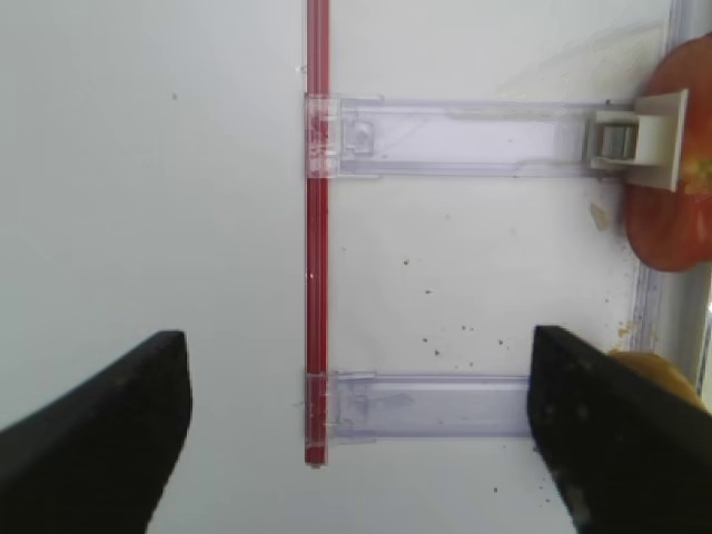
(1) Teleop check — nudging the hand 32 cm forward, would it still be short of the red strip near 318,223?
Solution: No.
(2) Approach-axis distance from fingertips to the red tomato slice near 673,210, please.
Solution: 10.6 cm.
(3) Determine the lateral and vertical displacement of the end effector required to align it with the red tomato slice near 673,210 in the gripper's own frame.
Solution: 12.7 cm to the right, 0.1 cm up.
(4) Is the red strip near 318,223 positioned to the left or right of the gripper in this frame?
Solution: Left.
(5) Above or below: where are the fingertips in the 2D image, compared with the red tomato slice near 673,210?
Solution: Below.
